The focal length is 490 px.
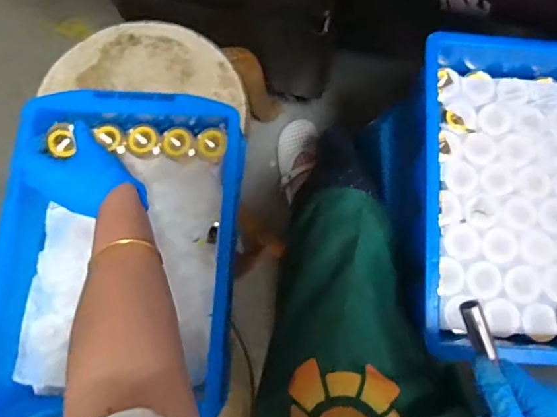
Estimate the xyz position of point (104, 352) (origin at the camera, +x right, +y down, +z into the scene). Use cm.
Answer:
(-11.6, 9.4, 36.6)

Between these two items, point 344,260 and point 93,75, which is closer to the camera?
point 344,260

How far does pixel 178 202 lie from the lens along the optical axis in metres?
0.61

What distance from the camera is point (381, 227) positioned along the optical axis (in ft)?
1.84

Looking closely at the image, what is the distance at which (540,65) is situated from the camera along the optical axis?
0.57 m

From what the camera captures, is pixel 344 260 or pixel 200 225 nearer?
pixel 344 260

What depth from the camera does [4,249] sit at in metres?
0.55

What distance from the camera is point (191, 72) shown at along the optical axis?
0.67 metres

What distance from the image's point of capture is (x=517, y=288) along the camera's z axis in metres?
0.54

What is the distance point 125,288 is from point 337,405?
225mm

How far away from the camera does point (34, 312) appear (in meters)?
0.59

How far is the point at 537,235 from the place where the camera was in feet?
1.75

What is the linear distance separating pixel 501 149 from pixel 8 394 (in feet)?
1.94

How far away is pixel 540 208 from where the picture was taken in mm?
534

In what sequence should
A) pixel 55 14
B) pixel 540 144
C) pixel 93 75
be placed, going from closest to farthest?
1. pixel 540 144
2. pixel 93 75
3. pixel 55 14

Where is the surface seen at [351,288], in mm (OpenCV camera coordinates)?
(80, 82, 537)

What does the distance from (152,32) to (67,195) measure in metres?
0.27

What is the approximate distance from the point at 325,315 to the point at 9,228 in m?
0.34

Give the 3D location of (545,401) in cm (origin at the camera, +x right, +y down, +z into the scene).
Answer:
(18.8, 13.3, 35.2)

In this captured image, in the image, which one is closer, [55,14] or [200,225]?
[200,225]

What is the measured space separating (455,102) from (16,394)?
57.5 cm

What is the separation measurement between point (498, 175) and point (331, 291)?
9.45 inches

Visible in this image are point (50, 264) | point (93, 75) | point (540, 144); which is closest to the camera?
point (540, 144)
